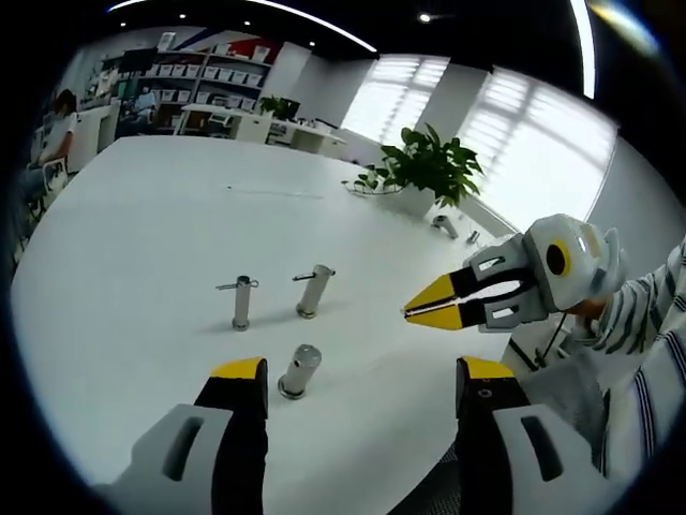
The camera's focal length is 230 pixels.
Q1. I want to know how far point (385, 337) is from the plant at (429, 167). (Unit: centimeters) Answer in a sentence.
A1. Measured in 3D, the distance from point (385, 337) to the plant at (429, 167) is 67.2 cm.

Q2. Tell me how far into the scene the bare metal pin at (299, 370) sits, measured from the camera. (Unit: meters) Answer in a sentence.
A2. The z-distance from the camera to the bare metal pin at (299, 370) is 0.146 m.

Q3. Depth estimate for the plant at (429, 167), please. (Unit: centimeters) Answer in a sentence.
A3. The z-distance from the camera to the plant at (429, 167) is 74.2 cm.

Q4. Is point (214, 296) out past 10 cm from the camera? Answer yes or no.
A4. yes

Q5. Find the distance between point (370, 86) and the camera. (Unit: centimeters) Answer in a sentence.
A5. From where the picture was taken, point (370, 86) is about 325.7 cm away.

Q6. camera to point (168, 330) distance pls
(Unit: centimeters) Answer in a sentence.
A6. Looking through the camera, point (168, 330) is about 15.5 cm away.

